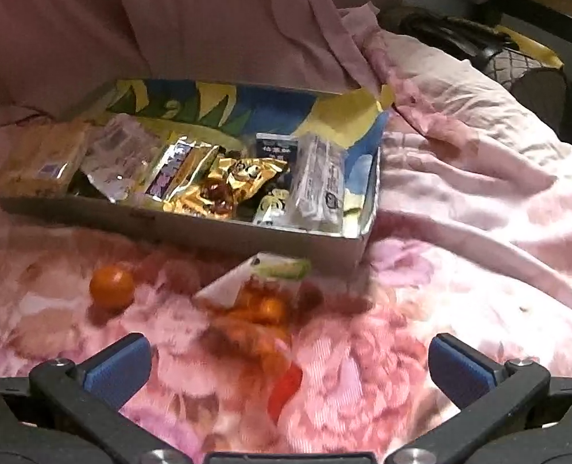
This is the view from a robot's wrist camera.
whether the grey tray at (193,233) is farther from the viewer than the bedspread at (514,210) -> No.
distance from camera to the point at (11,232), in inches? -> 13 inches.
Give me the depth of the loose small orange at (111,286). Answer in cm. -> 28 centimeters.
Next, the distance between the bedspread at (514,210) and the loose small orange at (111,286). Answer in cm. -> 36 centimeters.
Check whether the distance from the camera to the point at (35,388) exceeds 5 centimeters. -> Yes.
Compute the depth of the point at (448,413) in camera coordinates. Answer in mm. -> 240 millimeters.
